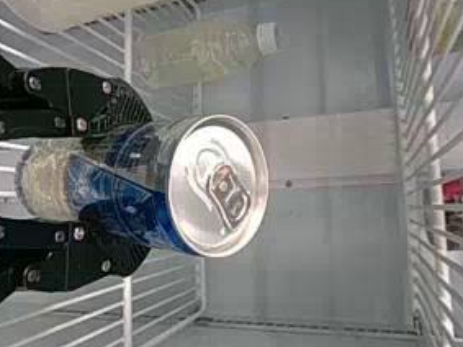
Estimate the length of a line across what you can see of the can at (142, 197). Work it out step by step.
Physical span ≈ 4.6 cm
Endpoints: (142, 126), (142, 244)
Span in the image = 244 - 126 = 118 px
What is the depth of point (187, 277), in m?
0.509
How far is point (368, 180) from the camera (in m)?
0.463
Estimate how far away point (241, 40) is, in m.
0.358
